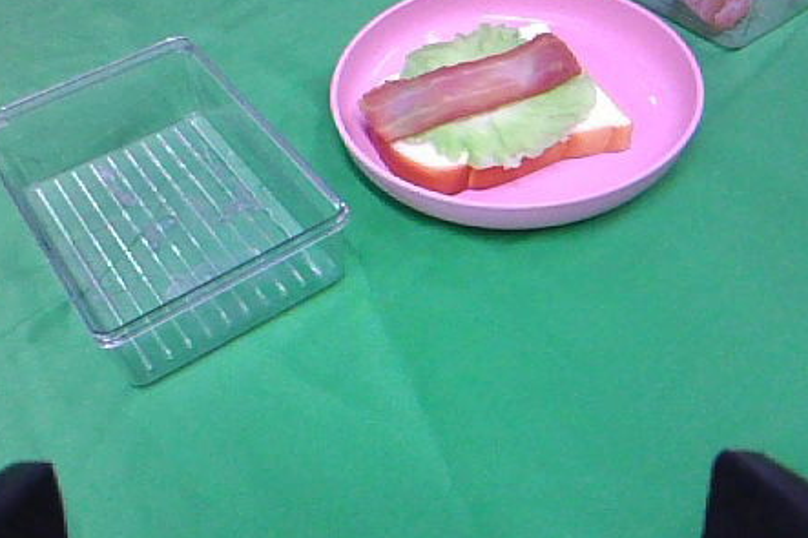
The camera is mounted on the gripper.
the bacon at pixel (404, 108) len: 0.13 meters
